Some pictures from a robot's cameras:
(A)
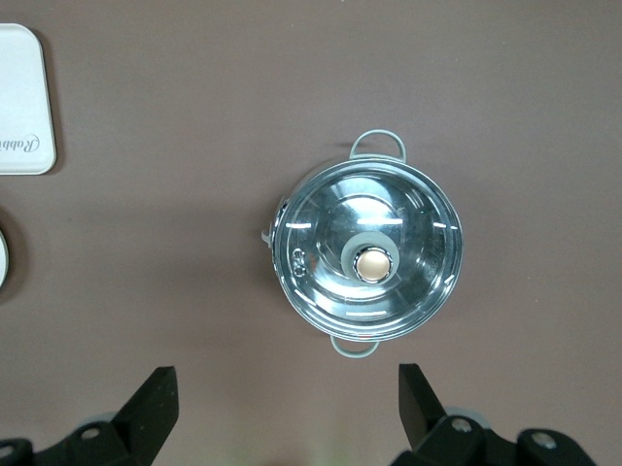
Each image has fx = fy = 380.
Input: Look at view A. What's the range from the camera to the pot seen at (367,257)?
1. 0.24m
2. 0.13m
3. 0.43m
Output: 3
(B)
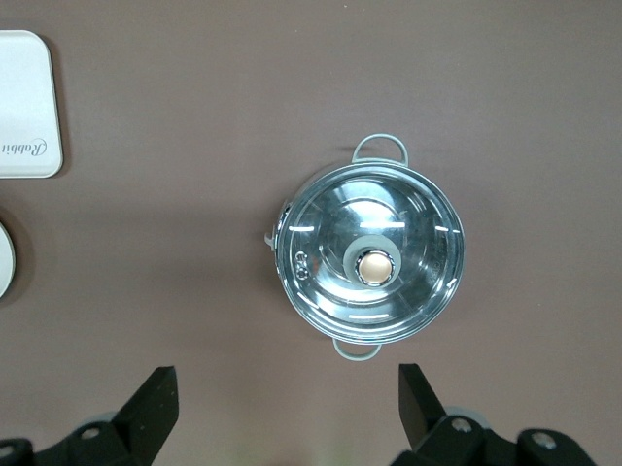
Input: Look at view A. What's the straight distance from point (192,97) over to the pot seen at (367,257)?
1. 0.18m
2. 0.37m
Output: 2
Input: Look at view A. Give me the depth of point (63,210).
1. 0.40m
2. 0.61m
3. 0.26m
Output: 2
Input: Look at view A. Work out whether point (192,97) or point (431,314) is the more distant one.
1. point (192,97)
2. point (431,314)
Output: 1
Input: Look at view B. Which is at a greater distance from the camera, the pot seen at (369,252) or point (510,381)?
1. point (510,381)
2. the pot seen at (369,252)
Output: 1
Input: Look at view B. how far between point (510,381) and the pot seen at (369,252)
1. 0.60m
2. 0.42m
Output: 2
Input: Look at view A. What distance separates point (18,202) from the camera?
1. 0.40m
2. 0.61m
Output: 2
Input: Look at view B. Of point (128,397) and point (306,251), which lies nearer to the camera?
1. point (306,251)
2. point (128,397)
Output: 1
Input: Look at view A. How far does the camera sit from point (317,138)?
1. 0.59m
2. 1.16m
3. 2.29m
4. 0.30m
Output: 1
